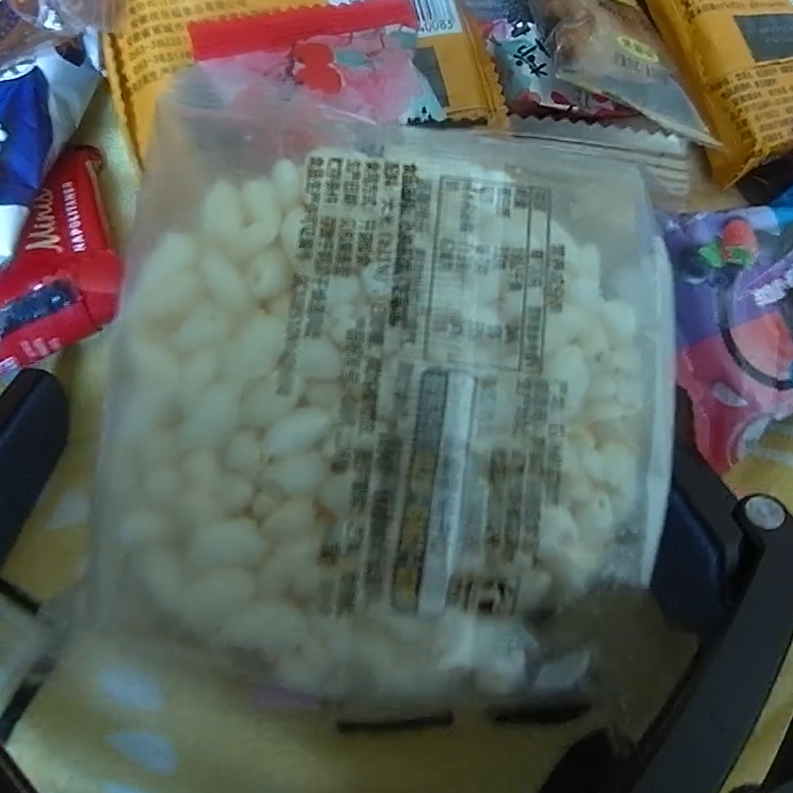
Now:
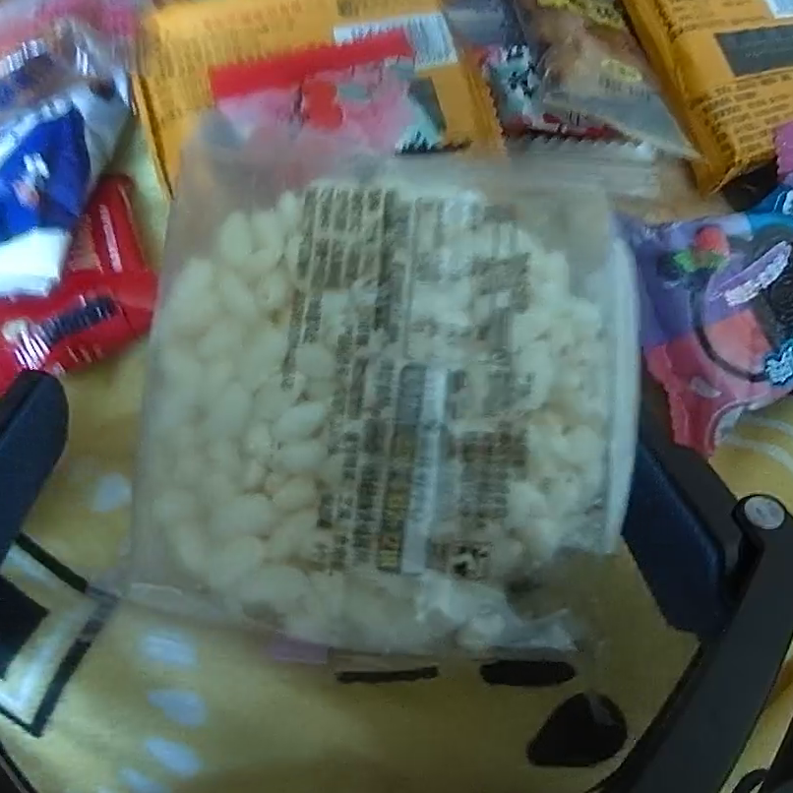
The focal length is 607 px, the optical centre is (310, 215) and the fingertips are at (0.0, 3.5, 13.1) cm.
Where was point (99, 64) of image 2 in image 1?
[67, 21]
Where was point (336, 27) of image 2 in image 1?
out of view
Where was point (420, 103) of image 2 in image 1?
[423, 74]
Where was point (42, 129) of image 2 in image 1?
[2, 92]
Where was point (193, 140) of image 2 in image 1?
[170, 101]
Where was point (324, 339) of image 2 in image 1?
[329, 334]
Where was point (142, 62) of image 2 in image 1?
[114, 20]
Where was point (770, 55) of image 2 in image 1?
[789, 42]
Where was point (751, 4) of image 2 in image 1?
out of view
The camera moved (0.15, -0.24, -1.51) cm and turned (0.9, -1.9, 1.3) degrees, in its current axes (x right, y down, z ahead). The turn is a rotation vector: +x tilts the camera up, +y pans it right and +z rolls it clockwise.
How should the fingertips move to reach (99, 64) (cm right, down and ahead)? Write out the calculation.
Match in image 1: (67, 21)
Lens distortion: too large to triangulate
Estimated depth ≈ 12.4 cm
Right of the camera ≈ -4.6 cm
Down from the camera ≈ -3.3 cm
From the fingertips = (right, down, depth) − fingertips = (-4.6, -3.3, 12.4) − (0.0, 3.5, 13.1) = (-4.6, -6.8, -0.7) cm
Between the fingers? no
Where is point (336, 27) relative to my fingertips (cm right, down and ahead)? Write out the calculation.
Match in image 1: out of view, so can't triangulate
Estimated depth ≈ 14.4 cm
Right of the camera = (x − centre x) × depth / focal length = (336 − 310) × 14.4 / 607 = 0.6 cm
Down from the camera = (y − centre y) × depth / focal length = (27 − 215) × 14.4 / 607 = -4.5 cm
From the fingertips = (right, down, depth) − fingertips = (0.6, -4.5, 14.4) − (0.0, 3.5, 13.1) = (0.6, -8.0, 1.3) cm
Between the fingers? no
